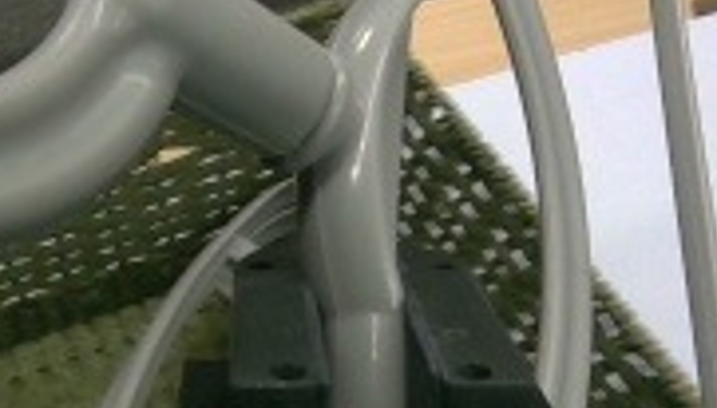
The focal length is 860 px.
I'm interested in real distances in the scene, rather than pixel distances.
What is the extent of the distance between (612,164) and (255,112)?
419 mm

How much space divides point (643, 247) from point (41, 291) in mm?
289

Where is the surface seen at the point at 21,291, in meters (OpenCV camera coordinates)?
(-0.140, 0.036, 0.344)

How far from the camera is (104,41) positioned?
0.230ft

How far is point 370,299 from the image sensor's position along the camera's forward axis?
0.090m

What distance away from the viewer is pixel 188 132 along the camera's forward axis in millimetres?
337

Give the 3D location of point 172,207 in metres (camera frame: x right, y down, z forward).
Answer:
(-0.079, 0.002, 0.358)

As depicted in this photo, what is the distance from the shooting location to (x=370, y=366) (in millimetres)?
86

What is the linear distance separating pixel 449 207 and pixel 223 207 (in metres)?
0.112

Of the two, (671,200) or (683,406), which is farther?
(671,200)

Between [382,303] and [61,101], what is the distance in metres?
0.040

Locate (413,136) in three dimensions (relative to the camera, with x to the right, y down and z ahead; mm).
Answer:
(19, -24, 318)

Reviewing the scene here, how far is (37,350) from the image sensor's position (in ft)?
1.109

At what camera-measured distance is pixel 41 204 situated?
6.5 centimetres

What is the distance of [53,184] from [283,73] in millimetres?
28

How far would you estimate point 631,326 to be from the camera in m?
0.258

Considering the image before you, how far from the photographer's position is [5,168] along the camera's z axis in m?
0.063

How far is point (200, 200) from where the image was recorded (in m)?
0.363
